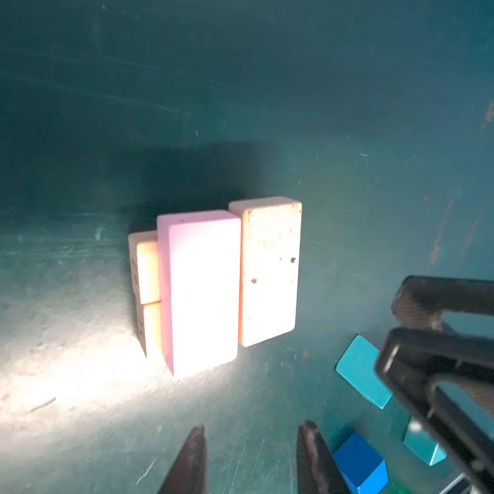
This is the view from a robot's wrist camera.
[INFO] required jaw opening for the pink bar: 3 cm
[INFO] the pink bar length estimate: 6 cm
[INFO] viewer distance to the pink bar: 12 cm
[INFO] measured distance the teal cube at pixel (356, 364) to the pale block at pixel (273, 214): 15 cm
